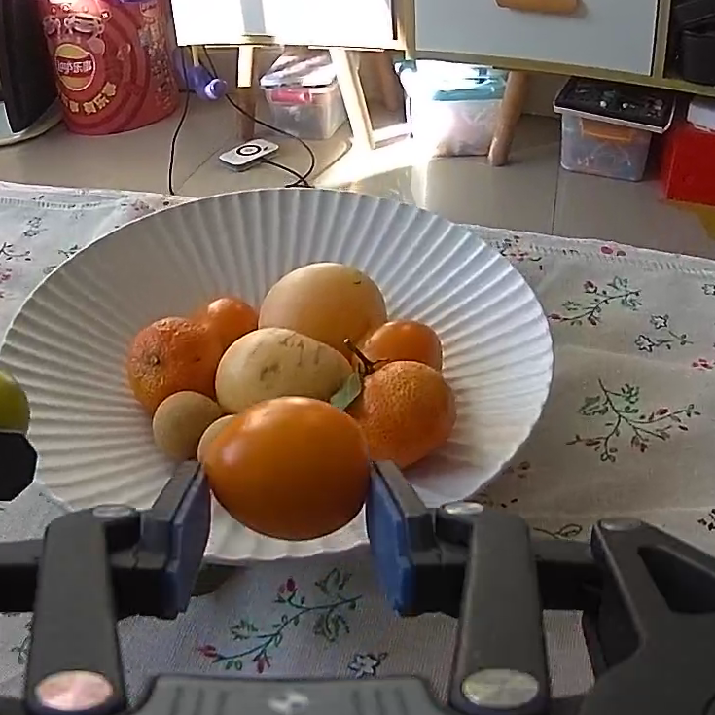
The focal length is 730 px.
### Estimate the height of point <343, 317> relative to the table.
3.9 centimetres

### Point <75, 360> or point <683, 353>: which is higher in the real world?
point <75, 360>

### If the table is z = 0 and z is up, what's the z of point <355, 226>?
2.9 centimetres

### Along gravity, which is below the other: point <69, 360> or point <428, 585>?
point <69, 360>

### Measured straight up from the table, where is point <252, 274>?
1.7 centimetres

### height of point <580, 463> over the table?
0.0 centimetres

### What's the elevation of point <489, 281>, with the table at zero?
3.0 centimetres

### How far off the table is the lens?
20.2 centimetres

